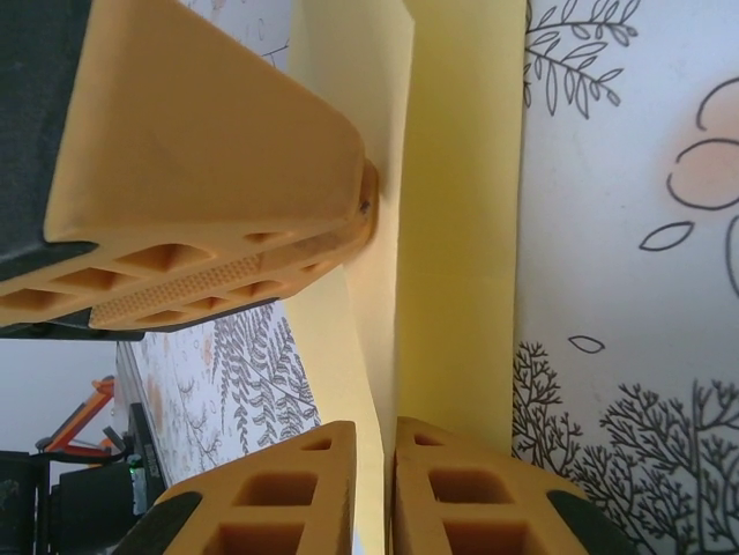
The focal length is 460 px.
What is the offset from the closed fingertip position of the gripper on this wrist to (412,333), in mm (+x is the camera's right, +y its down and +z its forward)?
(8, -23, -1)

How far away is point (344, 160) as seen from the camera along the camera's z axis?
0.067 meters

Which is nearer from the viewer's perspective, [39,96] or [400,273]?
[39,96]

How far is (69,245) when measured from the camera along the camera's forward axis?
0.049 meters

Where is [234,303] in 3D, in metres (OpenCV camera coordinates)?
(-0.029, 0.006, 0.098)

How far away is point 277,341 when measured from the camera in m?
0.170

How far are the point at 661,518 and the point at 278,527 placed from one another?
52 millimetres

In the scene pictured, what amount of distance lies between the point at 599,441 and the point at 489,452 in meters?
0.017

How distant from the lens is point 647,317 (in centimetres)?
6.4

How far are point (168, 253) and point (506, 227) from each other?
0.186 ft

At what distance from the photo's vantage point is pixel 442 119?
88 mm

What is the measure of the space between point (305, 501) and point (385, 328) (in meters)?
0.034

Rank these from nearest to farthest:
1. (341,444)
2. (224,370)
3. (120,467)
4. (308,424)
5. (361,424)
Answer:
(341,444) < (361,424) < (308,424) < (224,370) < (120,467)

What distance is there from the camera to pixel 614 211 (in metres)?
0.068

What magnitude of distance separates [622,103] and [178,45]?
0.061 meters

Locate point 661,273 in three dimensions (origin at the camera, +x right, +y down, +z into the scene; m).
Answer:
(0.040, 0.000, 0.062)

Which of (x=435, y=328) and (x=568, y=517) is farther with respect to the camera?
(x=435, y=328)

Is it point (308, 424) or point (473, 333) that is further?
point (308, 424)

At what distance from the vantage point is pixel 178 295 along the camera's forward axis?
0.082 metres

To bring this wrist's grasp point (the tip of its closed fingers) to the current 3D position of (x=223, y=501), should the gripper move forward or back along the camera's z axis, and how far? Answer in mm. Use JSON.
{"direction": "back", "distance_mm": 31}

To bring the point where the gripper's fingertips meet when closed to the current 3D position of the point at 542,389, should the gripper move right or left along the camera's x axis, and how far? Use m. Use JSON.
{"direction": "right", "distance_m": 0.029}

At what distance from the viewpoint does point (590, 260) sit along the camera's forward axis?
71mm

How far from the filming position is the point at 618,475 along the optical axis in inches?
2.63

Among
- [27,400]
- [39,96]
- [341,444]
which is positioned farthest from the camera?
[27,400]

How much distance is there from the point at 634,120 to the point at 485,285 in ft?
0.115

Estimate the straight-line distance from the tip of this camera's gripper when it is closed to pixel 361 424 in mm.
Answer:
26

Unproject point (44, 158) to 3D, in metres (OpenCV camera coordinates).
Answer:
(-0.035, -0.013, 0.049)
